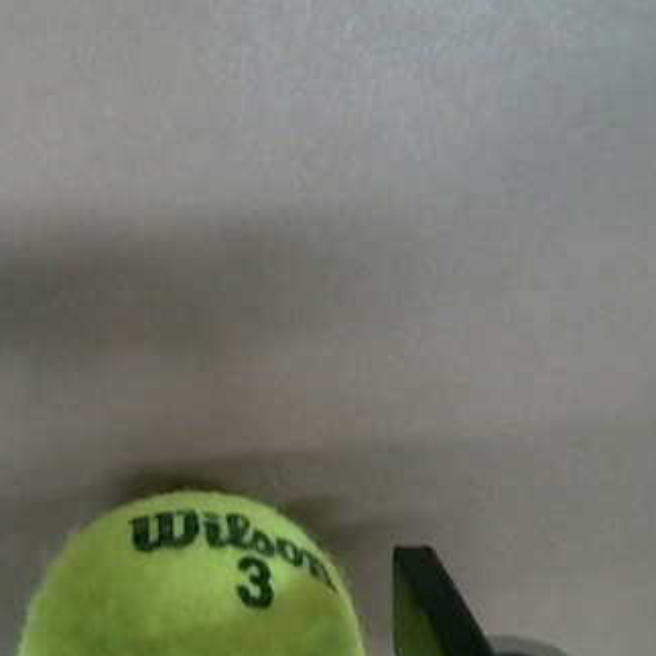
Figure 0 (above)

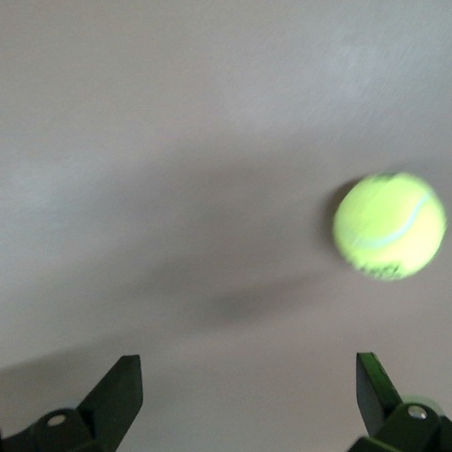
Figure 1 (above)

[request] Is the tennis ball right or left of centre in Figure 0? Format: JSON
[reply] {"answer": "left"}
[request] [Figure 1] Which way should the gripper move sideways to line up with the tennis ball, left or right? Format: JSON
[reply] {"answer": "right"}
